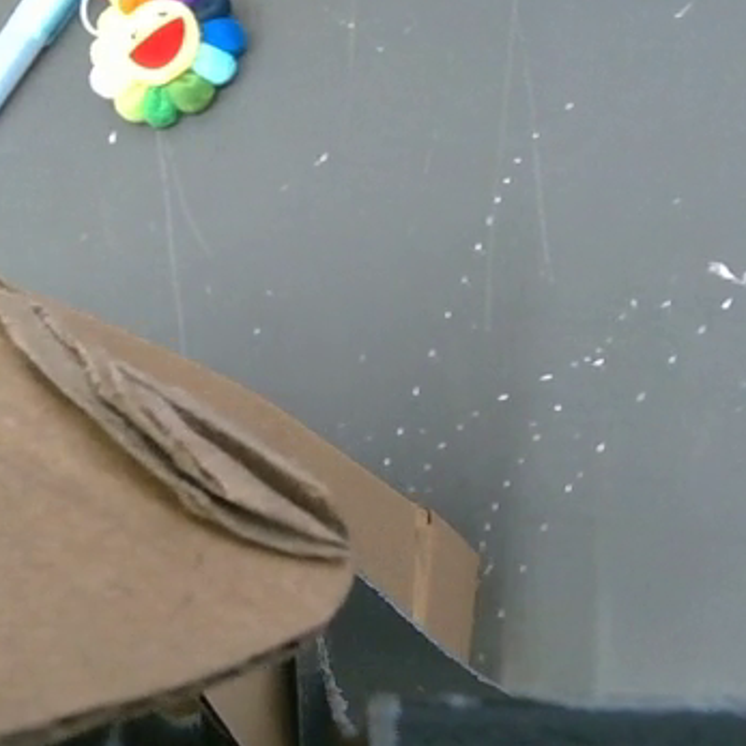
Query: I'm curious, is the rainbow flower toy @ x=166, y=48 narrower than 33 mm?
Result: no
Query: Right or left? Which way must the rainbow flower toy @ x=166, y=48 be moved for it to appear horizontally centred in the photo?
Result: right
